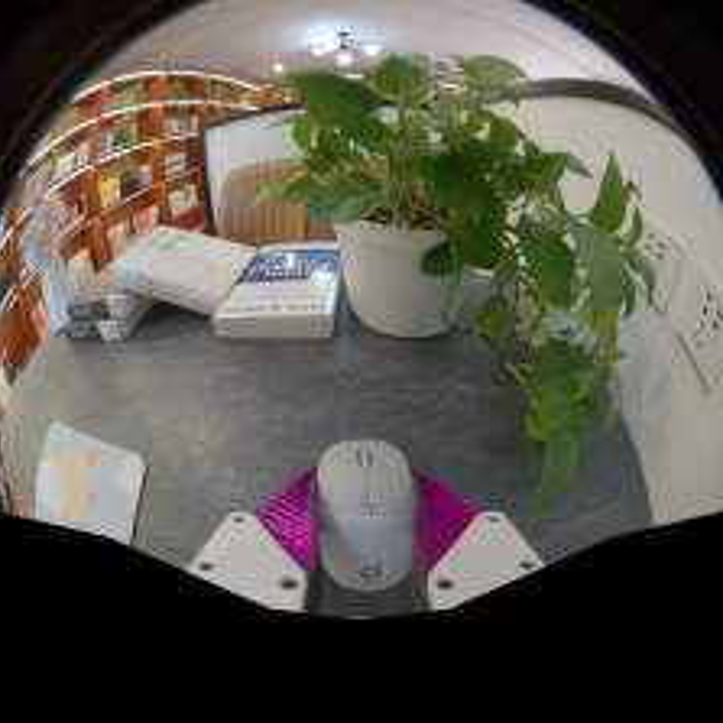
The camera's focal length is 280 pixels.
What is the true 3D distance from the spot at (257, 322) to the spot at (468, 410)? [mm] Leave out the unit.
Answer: 229
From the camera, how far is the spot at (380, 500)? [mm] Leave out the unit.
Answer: 110
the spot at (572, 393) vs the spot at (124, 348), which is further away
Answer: spot at (124, 348)
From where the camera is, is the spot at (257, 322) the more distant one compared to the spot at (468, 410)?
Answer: Yep.
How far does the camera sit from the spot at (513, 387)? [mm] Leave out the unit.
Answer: 255
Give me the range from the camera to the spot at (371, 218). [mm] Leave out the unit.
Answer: 255
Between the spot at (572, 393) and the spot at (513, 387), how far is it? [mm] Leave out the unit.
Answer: 93
